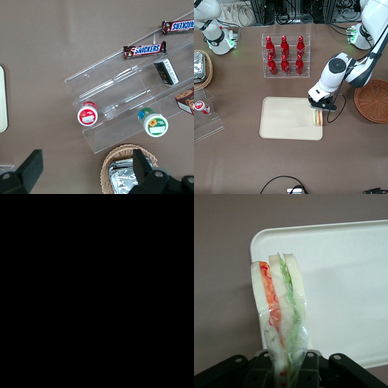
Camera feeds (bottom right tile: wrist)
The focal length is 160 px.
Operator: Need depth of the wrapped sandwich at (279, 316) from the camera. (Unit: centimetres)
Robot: Looks like 12.0cm.
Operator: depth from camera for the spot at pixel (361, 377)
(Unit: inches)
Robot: Around 3.5in.
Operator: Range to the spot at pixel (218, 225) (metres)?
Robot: 0.279m from the camera.
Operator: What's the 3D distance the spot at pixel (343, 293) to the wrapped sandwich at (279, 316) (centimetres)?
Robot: 19.6cm
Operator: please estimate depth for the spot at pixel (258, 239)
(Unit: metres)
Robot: I'd estimate 0.275m.
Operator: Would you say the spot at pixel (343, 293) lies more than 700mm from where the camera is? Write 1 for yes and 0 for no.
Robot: 0
